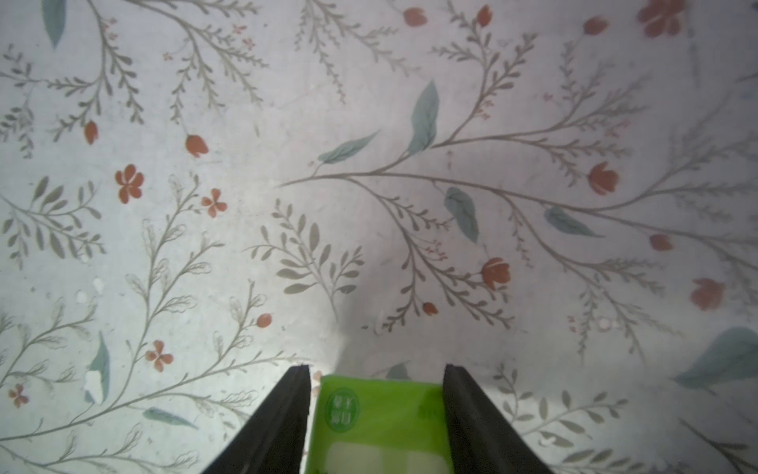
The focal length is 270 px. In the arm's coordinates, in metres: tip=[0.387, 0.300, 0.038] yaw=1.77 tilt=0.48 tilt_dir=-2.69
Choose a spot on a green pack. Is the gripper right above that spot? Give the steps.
Green pack: at (380, 428)
Going straight down, the gripper lands at: (377, 383)
Gap right in the image ~ 0.002 m
Gap up in the image ~ -0.009 m
Image right, in the arm's axes = (cos(yaw), sin(yaw)) = (cos(1.77), sin(1.77)) = (-0.198, 0.980)
Image up, in the arm's axes = (-sin(yaw), cos(yaw)) = (-0.980, -0.198)
Move = gap right * image right + gap up * image up = 0.002 * (-0.198, 0.980) + (-0.009) * (-0.980, -0.198) = (0.008, 0.004) m
New position = tip + move = (0.387, 0.300) + (0.008, 0.004) = (0.395, 0.304) m
Length of the move = sqrt(0.008**2 + 0.004**2) = 0.009 m
Lined up (within 0.02 m)? 0.009 < 0.02, so yes
